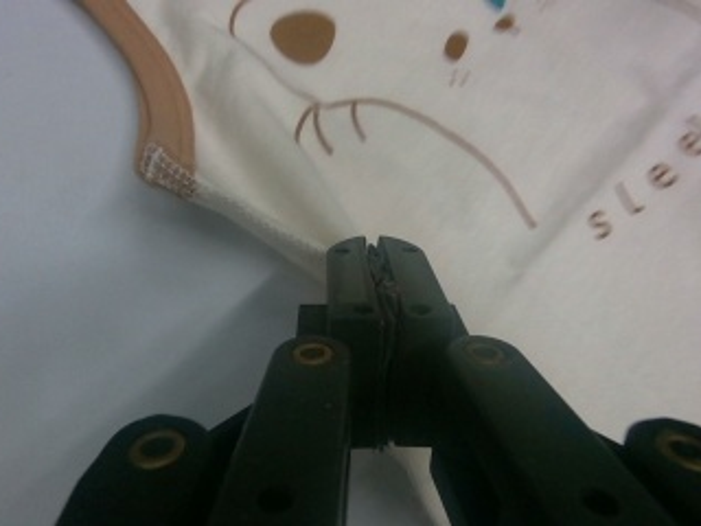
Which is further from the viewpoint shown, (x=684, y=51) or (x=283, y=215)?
(x=684, y=51)

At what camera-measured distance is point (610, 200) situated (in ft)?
0.47

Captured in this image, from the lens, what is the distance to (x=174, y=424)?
0.200 ft

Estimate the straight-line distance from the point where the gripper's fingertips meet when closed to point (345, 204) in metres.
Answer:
0.02

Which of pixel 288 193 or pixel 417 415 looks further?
pixel 288 193

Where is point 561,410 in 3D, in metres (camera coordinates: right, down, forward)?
(0.027, 0.019, 0.063)

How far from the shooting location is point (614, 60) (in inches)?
6.52

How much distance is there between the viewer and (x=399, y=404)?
8.2cm

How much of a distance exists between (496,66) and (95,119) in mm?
127

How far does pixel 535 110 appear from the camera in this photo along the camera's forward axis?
0.15 meters

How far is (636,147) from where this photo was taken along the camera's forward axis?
15.2 centimetres

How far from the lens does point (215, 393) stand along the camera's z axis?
0.11 m

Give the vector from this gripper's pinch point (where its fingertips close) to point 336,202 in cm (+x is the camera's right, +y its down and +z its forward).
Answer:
(-0.7, -2.3, 0.5)

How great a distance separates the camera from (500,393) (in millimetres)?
65

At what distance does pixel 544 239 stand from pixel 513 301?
22mm

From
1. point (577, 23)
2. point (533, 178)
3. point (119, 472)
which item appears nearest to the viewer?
point (119, 472)

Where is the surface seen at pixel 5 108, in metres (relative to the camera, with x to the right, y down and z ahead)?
(-0.101, -0.045, 0.133)

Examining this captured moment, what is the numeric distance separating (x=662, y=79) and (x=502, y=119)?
62 millimetres

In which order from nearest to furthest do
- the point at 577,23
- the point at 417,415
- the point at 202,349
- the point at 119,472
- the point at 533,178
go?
the point at 119,472 → the point at 417,415 → the point at 202,349 → the point at 533,178 → the point at 577,23

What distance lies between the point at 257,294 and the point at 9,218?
70mm

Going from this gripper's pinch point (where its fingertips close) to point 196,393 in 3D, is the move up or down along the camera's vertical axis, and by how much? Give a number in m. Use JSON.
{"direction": "down", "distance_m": 0.023}

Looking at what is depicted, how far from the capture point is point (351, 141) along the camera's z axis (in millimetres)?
141

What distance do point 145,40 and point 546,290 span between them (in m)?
0.14

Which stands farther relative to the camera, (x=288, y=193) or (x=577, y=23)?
(x=577, y=23)

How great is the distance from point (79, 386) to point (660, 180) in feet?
0.56

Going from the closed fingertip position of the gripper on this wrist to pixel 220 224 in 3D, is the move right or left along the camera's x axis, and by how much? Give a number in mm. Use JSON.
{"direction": "left", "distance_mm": 38}

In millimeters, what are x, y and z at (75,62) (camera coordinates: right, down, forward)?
(-85, -62, 142)
